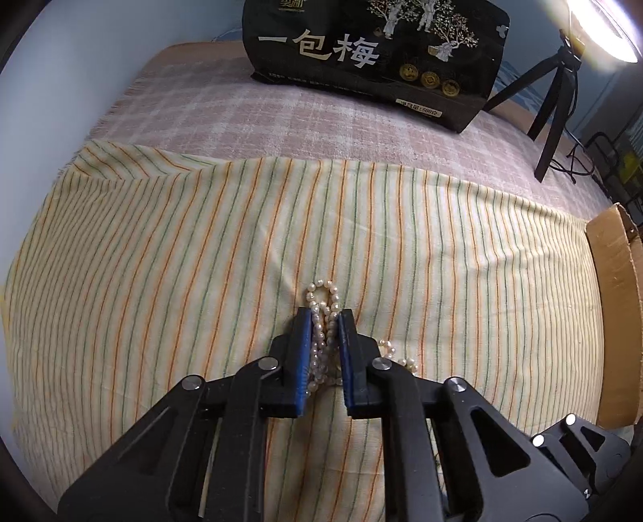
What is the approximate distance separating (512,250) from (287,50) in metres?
0.25

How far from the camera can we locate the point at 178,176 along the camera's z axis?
0.14m

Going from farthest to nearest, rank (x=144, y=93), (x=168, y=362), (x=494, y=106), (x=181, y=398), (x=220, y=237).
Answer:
(x=494, y=106)
(x=144, y=93)
(x=220, y=237)
(x=168, y=362)
(x=181, y=398)

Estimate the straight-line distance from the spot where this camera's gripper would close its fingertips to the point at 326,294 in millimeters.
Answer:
18

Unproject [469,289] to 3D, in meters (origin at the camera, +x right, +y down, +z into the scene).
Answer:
(0.089, 0.022, 0.129)

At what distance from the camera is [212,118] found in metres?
0.17

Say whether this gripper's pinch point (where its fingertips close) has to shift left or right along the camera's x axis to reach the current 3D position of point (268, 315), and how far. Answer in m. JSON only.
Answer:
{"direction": "left", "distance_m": 0.025}

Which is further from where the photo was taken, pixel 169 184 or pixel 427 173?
pixel 427 173

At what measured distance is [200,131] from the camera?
0.528 feet

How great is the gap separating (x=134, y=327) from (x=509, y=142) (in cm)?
38.8

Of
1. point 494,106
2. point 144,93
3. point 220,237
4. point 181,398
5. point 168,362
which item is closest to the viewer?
point 181,398

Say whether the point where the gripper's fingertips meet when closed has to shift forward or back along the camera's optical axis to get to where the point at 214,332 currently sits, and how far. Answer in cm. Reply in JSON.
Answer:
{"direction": "back", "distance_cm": 2.5}

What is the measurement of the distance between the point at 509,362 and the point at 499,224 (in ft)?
0.33

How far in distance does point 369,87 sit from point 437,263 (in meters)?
0.16

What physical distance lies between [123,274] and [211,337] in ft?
0.22

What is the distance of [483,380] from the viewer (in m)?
0.11

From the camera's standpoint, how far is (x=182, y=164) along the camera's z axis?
0.14 meters

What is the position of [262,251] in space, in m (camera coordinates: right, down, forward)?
(-0.031, -0.001, 0.125)

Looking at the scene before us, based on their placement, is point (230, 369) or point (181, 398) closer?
point (181, 398)

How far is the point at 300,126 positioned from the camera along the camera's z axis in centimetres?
17.0

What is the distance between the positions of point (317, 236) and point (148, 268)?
0.317ft

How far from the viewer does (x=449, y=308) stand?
0.12m

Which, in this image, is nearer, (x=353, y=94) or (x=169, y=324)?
(x=169, y=324)

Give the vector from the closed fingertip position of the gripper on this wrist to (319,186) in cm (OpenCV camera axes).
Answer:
(-0.2, -7.5, 1.4)

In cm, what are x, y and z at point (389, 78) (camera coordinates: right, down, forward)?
(5.8, -15.1, 16.9)

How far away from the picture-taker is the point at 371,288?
0.12 m

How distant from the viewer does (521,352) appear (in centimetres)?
11.4
